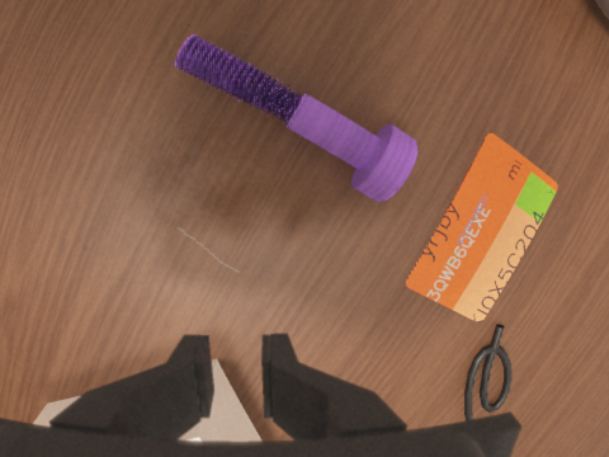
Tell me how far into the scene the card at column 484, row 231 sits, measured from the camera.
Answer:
Approx. 19.2 cm.
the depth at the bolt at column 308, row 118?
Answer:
Approx. 15.1 cm.
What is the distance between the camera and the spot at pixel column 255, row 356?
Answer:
Approx. 20.0 cm.
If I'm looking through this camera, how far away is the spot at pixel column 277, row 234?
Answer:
Approx. 18.5 cm.
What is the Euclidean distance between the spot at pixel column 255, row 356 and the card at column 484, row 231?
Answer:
Approx. 13.1 cm.
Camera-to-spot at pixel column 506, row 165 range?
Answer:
Approx. 18.5 cm.
